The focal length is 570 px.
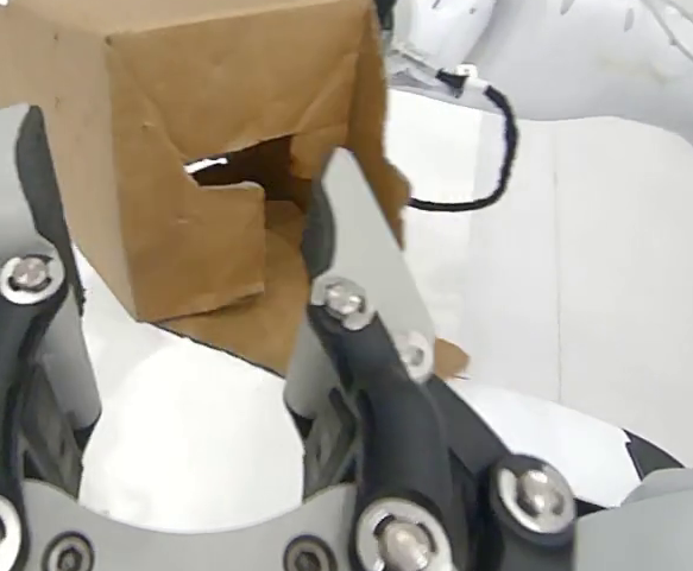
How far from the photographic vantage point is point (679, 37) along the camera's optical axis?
0.412 m

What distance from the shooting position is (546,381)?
1.534 metres

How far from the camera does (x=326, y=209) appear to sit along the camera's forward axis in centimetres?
11.5

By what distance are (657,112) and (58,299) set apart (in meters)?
0.466

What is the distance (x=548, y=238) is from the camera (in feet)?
5.583

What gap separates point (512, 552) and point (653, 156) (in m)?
2.230

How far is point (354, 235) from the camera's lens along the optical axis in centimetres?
11.0

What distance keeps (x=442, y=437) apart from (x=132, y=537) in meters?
0.043

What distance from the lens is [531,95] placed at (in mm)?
413

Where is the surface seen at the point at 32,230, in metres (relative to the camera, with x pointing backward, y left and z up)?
(-0.085, 0.050, 0.008)

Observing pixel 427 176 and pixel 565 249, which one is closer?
pixel 427 176

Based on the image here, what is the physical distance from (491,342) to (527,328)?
118 mm

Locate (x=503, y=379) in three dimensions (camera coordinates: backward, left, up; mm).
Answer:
(-1477, -340, -201)

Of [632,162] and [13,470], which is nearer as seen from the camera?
[13,470]

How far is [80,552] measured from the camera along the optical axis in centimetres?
6.2

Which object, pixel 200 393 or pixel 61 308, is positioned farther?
pixel 200 393

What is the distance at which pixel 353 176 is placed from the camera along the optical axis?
0.122 metres
